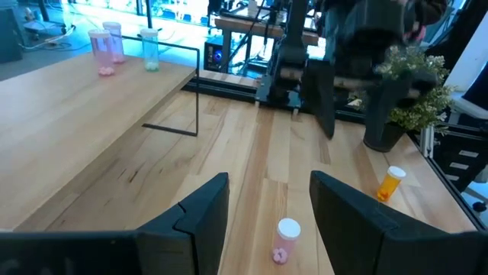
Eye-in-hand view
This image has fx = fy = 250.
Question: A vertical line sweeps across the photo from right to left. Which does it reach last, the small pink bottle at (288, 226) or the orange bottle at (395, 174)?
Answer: the small pink bottle

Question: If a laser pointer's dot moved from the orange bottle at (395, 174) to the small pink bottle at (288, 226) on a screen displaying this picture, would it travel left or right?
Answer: left

